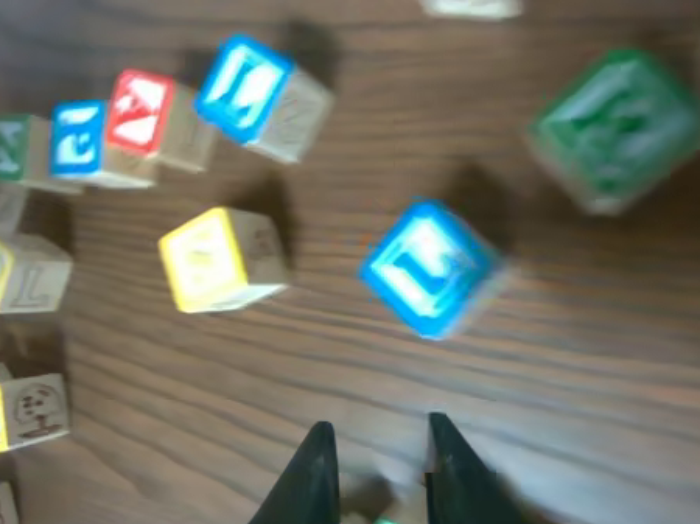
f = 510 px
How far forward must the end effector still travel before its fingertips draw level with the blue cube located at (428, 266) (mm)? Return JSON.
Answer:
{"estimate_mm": 61}
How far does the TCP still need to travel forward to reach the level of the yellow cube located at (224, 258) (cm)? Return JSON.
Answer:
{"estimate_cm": 8.8}
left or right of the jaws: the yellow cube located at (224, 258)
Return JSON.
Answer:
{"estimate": "left"}
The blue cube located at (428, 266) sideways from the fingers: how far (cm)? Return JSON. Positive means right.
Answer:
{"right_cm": 1.7}
